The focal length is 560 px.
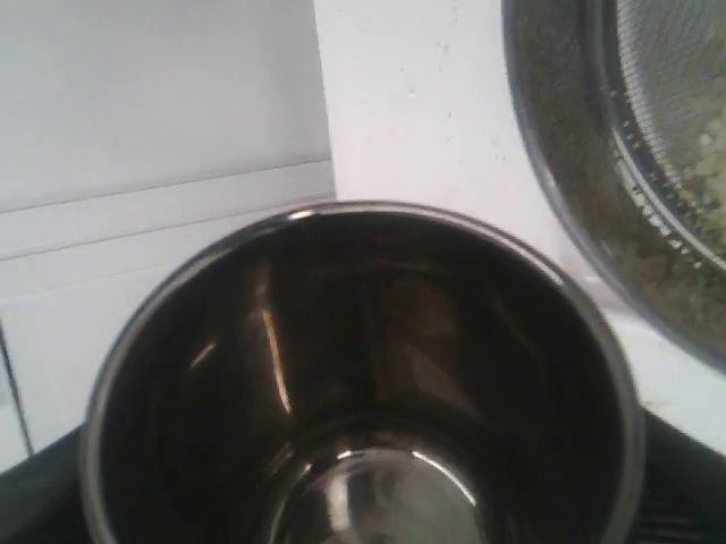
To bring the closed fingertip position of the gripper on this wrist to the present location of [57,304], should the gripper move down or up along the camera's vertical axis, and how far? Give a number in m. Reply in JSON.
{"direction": "down", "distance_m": 0.052}

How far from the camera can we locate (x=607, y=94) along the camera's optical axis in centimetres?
21.3

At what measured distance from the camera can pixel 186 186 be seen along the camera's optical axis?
2.908 ft

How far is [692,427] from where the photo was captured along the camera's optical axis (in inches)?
8.92

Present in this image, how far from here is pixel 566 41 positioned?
0.208 m

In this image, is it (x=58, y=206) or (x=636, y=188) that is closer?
(x=636, y=188)

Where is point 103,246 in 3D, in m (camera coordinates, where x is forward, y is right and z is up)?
(0.845, -0.387, 0.001)

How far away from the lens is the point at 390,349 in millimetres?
114

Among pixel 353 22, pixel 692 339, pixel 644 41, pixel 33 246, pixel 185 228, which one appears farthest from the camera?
pixel 185 228

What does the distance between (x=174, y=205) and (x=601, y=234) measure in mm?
786

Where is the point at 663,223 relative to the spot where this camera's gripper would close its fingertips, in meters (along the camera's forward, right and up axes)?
(0.081, 0.106, 0.040)

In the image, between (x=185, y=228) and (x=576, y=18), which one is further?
(x=185, y=228)

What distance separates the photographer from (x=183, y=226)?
2.926ft

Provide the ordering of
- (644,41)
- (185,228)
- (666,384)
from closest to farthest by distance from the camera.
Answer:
(644,41)
(666,384)
(185,228)

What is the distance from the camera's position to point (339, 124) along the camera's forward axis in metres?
0.498

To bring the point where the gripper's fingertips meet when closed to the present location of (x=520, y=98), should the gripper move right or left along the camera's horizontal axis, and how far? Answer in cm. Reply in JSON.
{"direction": "right", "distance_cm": 5.6}

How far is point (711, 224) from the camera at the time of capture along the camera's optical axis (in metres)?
0.194

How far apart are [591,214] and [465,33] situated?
159 mm

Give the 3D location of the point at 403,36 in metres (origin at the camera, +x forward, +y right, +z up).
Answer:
(0.373, 0.028, 0.140)

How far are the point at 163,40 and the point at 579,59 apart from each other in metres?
0.769

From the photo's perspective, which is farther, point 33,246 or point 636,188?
point 33,246

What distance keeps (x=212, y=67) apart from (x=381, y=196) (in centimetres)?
54.9

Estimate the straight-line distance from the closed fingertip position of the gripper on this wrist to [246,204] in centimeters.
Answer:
84.5

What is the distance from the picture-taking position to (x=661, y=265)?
0.627 ft

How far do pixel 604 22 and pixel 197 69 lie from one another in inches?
30.20

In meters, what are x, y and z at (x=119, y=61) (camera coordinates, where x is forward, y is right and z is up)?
(0.818, -0.351, 0.269)
